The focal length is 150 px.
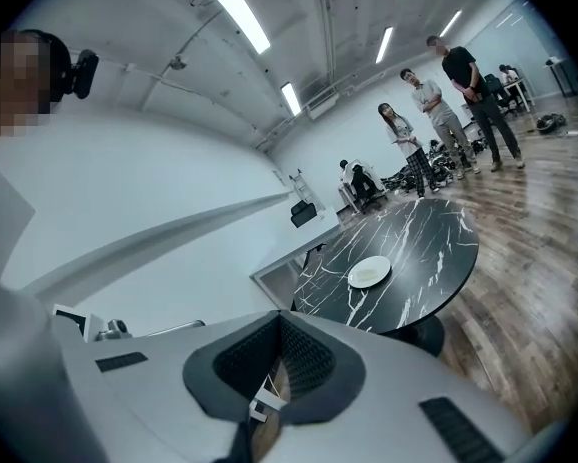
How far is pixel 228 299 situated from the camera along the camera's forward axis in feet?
3.593

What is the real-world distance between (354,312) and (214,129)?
3.322m

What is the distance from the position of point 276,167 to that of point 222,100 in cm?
258.5

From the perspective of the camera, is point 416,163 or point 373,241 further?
point 416,163

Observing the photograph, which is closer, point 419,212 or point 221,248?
point 419,212

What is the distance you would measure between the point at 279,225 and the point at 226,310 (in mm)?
1766

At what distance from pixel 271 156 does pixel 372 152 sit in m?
2.991

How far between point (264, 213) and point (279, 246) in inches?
32.35

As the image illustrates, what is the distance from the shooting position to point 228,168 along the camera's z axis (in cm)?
205.8

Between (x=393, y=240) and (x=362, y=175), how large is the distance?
9.025 ft

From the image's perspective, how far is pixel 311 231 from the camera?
4.649 ft

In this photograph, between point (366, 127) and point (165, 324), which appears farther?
point (366, 127)

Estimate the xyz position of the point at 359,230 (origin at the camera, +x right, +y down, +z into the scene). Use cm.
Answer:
(41.4, -0.6, 84.7)

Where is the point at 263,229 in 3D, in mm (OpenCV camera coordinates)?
(-360, -28, 2112)

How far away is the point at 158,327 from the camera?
22.67 inches

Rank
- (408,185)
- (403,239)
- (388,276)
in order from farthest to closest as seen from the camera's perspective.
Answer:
(408,185) → (403,239) → (388,276)

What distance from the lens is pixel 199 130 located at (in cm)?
193.7

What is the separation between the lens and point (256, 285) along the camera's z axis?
1.445 meters

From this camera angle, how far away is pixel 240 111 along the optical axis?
2507 millimetres

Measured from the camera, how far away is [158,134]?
3.828 ft

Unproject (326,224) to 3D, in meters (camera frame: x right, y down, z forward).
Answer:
(0.325, -0.061, 1.289)

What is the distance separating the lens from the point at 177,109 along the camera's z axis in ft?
4.867

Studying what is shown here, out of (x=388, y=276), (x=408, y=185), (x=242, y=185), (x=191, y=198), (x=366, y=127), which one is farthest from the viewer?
(x=366, y=127)
